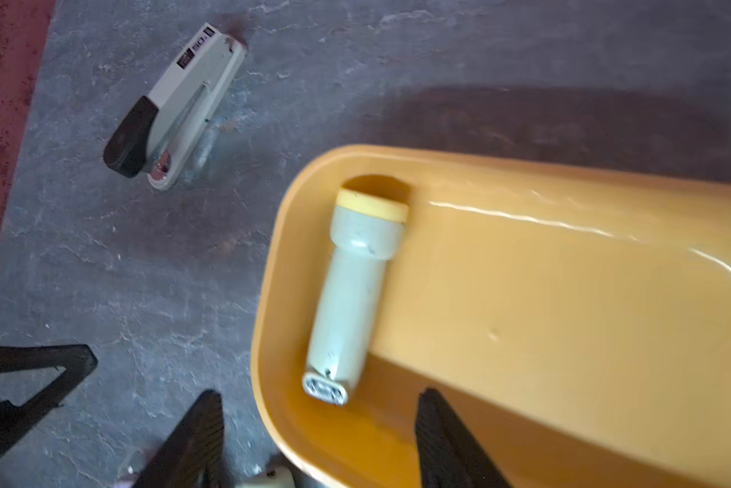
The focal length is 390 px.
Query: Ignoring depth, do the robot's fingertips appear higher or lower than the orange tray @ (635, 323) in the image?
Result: lower
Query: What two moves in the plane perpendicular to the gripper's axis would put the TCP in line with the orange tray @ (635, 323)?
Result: right: 16.1 cm; down: 5.2 cm
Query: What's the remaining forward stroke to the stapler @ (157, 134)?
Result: 25.9 cm
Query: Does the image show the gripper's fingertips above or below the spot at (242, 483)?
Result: above
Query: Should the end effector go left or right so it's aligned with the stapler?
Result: left
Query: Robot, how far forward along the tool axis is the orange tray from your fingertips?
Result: 8.5 cm
